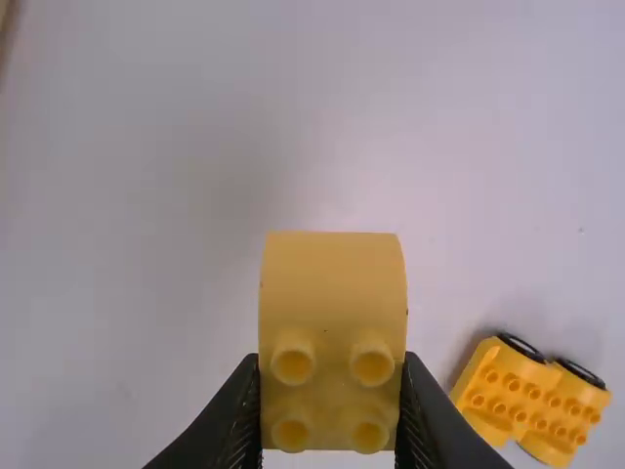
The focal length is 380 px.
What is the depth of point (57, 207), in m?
0.183
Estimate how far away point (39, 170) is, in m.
0.178
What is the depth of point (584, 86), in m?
0.207
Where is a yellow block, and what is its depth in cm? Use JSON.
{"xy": [333, 307], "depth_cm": 8.5}
